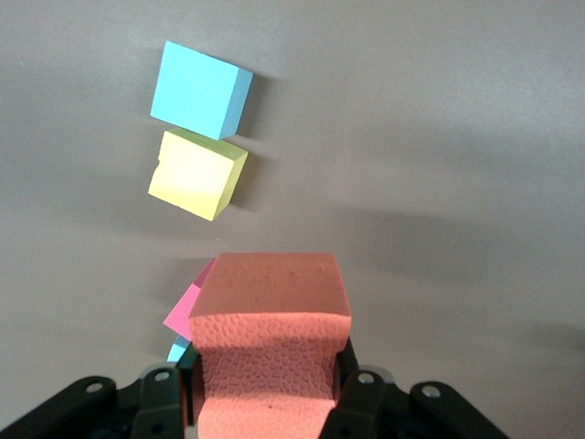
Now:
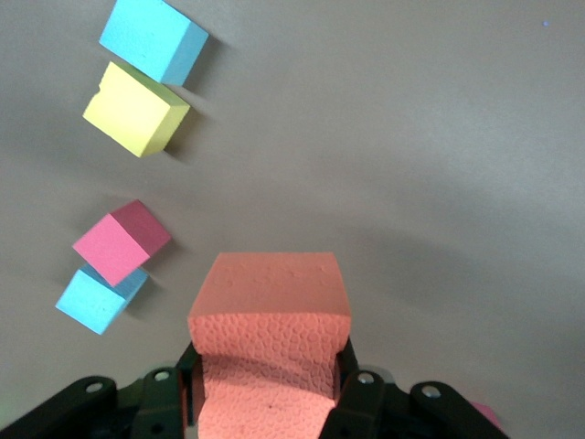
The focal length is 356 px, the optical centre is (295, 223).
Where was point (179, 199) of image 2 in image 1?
[255, 249]
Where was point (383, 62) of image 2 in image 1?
[451, 51]
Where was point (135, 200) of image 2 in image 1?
[212, 259]
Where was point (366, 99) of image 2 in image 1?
[439, 96]
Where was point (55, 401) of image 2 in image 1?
on the gripper
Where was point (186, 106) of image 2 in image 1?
[245, 153]
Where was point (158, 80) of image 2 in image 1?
[216, 137]
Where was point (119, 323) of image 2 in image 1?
hidden
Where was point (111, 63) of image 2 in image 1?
[165, 132]
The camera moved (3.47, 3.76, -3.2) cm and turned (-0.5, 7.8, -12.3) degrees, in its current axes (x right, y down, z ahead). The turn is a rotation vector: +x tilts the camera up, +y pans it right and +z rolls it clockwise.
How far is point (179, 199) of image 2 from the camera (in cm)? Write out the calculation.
Match in image 1: (255, 249)
Lens distortion: small
Without the rotation = (255, 249) rotated by (0.5, -7.8, 12.3) degrees = (201, 232)
Disparity in y = 232 - 199 = 33 px
Pixels from centre = 232 - 223 = 9 px
Depth = (focal length × move down - pixels from centre × move ahead) / disparity = (356 × 3.76 - 9 × (-3.2)) / 33 = (1338.56 - (-28.8)) / 33 = 1367.36 / 33 = 41.4 cm
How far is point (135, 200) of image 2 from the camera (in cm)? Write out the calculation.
Match in image 1: (212, 259)
Lens distortion: small
Without the rotation = (212, 259) rotated by (0.5, -7.8, 12.3) degrees = (154, 233)
Disparity in y = 233 - 200 = 33 px
Pixels from centre = 233 - 223 = 10 px
Depth = (focal length × move down - pixels from centre × move ahead) / disparity = (356 × 3.76 - 10 × (-3.2)) / 33 = (1338.56 - (-32)) / 33 = 1370.56 / 33 = 41.5 cm
